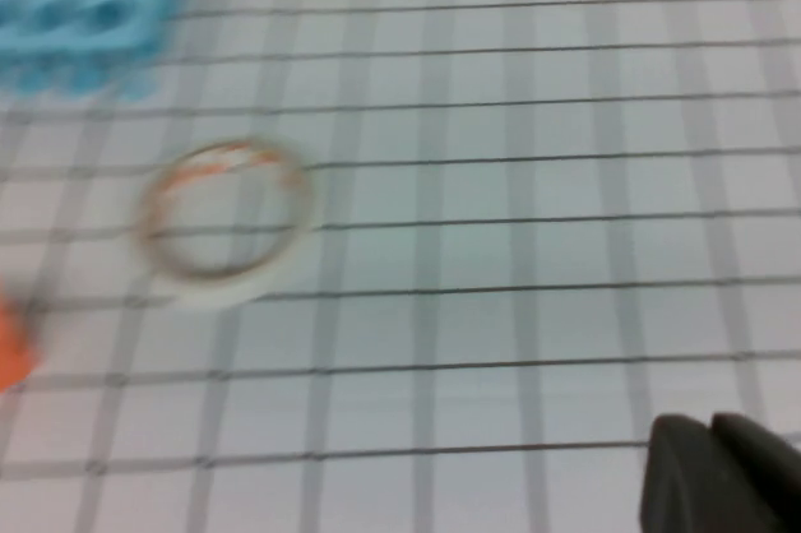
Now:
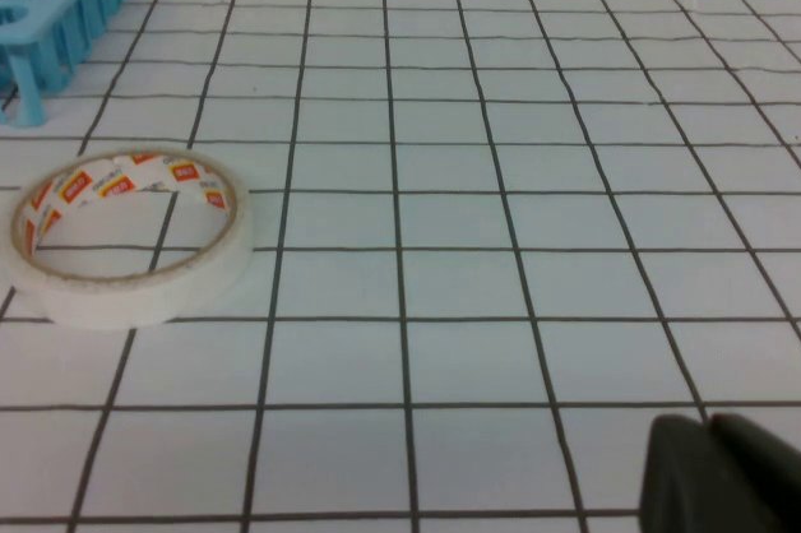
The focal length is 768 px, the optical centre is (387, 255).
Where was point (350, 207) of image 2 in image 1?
[399, 180]
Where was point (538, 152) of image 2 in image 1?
[563, 110]
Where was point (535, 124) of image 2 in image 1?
[563, 75]
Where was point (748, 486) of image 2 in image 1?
on the gripper
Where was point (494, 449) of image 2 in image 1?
[502, 403]
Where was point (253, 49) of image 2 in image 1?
out of view
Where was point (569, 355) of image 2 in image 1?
[566, 322]
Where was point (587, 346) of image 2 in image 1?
[580, 313]
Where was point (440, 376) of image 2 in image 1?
[466, 343]
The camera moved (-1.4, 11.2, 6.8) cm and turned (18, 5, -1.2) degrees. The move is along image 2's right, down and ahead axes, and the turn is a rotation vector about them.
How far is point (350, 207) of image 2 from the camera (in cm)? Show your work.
Match in image 1: (399, 180)
Lens distortion: small
Without the rotation = (399, 180) rotated by (-18, -5, 1.2) degrees = (330, 424)
Disparity in y = 424 − 207 = 217 px
Pixels from centre = 424 − 255 = 169 px
Depth = (focal length × move down − pixels from centre × move ahead) / disparity = (768 × 11.2 − 169 × 6.8) / 217 = (8601.6 − 1149.2) / 217 = 7452.4 / 217 = 34.3 cm
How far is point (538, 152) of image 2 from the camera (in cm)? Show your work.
Match in image 1: (563, 110)
Lens distortion: small
Without the rotation = (563, 110) rotated by (-18, -5, 1.2) degrees = (492, 357)
Disparity in y = 357 − 152 = 205 px
Pixels from centre = 357 − 255 = 102 px
Depth = (focal length × move down − pixels from centre × move ahead) / disparity = (768 × 11.2 − 102 × 6.8) / 205 = (8601.6 − 693.6) / 205 = 7908 / 205 = 38.6 cm
